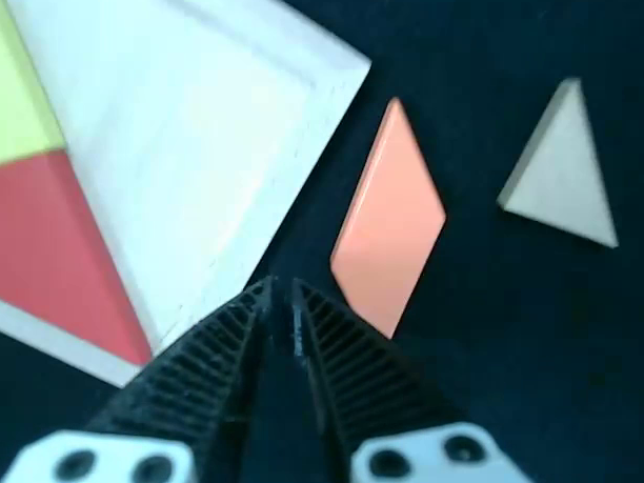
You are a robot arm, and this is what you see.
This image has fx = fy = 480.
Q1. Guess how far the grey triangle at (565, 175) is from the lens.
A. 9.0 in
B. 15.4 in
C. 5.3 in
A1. C.

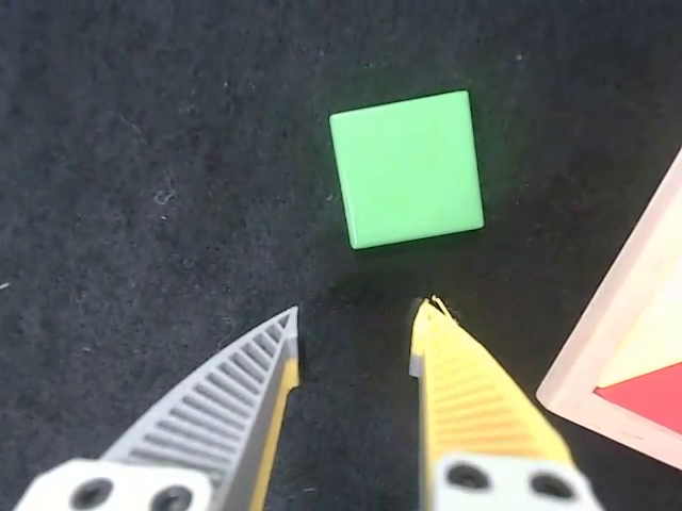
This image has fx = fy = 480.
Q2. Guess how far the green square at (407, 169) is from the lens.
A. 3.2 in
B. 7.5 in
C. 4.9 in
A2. C.

